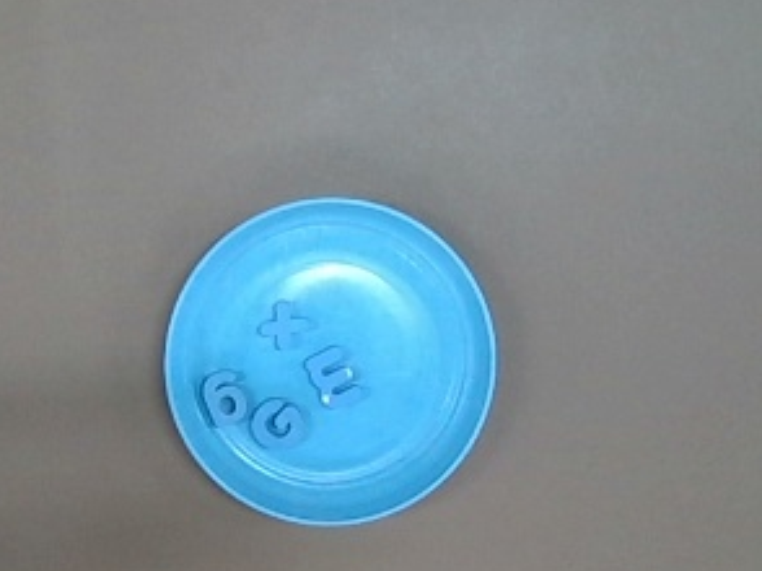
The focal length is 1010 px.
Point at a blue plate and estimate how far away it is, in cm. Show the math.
Location: (333, 343)
Opposite edges: (167, 362), (496, 362)
Apparent size = 496 - 167 = 329 px
Real size ≈ 19.7 cm
Depth = focal length * real size / apparent size = 1010 * 19.7 / 329 = 60.5 cm
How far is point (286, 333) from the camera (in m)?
0.612
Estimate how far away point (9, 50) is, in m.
0.587
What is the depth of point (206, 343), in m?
0.610
